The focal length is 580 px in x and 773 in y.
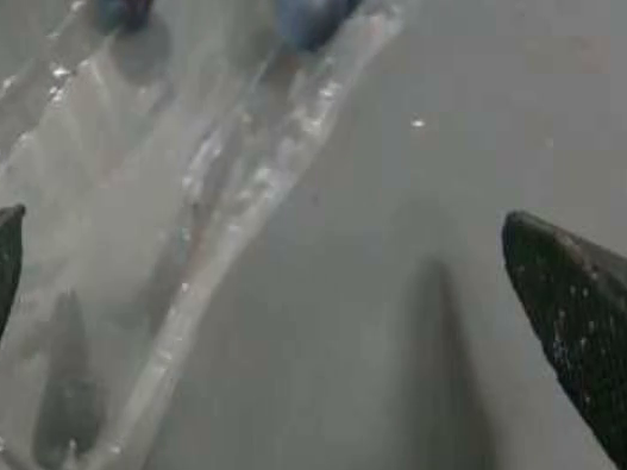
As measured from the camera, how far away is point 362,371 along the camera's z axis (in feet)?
0.442

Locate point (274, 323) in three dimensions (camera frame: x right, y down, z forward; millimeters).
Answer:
(-10, 16, 137)

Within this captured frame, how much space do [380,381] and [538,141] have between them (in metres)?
0.072

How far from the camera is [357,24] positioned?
18.0 cm

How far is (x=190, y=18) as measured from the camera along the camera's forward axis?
0.175 meters

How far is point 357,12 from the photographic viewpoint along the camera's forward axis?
0.582ft

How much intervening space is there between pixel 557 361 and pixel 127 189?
0.101 meters

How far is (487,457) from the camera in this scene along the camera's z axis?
0.429ft

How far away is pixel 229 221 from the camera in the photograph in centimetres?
14.6

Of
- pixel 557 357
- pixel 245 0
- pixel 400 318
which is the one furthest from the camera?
pixel 245 0

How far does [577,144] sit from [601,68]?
0.085ft

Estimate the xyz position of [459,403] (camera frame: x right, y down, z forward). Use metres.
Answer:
(0.031, 0.028, 0.135)

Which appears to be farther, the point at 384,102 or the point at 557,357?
the point at 384,102

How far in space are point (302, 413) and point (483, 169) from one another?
0.071 metres

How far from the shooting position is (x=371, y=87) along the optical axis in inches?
6.72

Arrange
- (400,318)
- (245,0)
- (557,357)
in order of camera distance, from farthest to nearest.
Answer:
(245,0) > (400,318) > (557,357)

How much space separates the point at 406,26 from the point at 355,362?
86 mm

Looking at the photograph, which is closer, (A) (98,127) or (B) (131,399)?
(B) (131,399)

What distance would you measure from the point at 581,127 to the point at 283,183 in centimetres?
8.4

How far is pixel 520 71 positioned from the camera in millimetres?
179

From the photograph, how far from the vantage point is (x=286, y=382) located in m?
0.131

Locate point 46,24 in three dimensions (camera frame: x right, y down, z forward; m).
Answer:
(-0.083, -0.049, 0.168)
